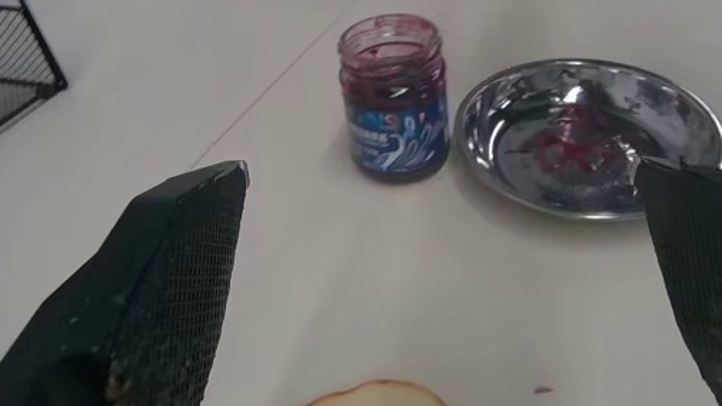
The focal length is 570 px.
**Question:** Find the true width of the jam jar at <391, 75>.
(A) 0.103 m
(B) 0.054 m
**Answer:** B

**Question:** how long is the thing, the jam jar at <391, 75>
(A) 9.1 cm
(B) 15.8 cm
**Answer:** A

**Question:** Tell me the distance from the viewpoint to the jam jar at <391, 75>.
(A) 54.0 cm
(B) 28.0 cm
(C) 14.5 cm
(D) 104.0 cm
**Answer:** B

